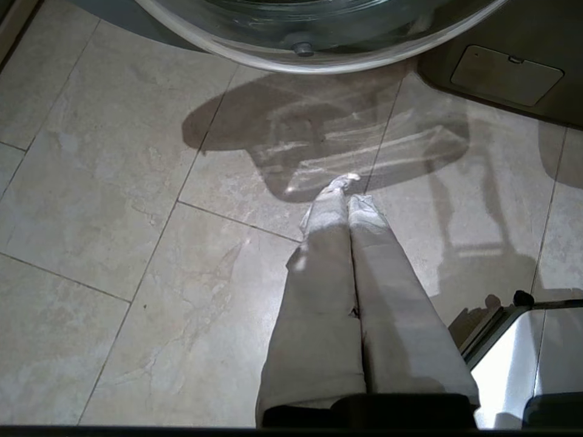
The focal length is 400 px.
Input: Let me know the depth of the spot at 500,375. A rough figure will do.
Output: Approximately 42 cm
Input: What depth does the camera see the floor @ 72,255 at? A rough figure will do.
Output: Approximately 76 cm
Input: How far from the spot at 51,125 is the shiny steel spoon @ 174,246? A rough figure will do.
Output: Not found
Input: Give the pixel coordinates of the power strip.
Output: No power strip in this image
